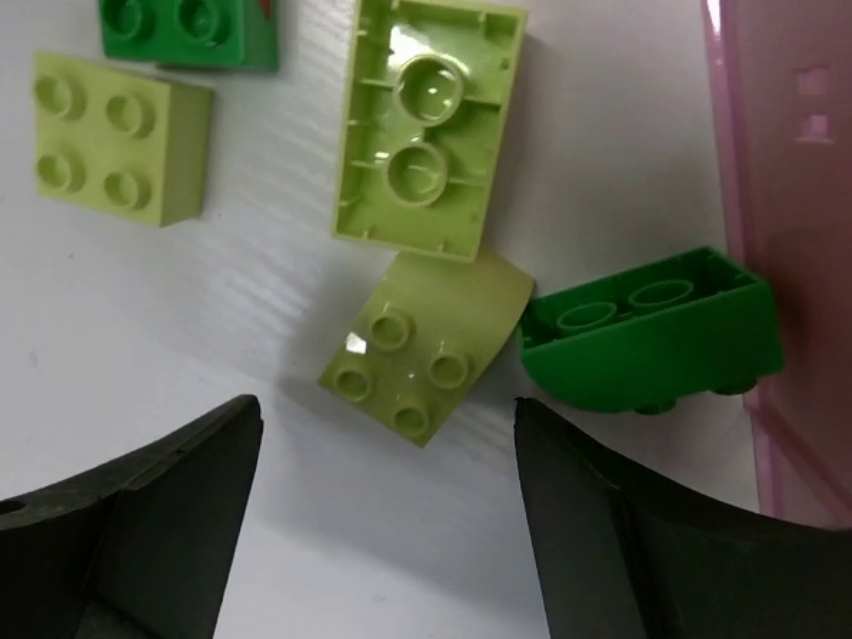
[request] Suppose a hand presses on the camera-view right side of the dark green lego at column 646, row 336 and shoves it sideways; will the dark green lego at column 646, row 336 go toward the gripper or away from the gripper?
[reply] toward the gripper
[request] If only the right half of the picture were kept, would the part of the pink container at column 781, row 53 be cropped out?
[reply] no
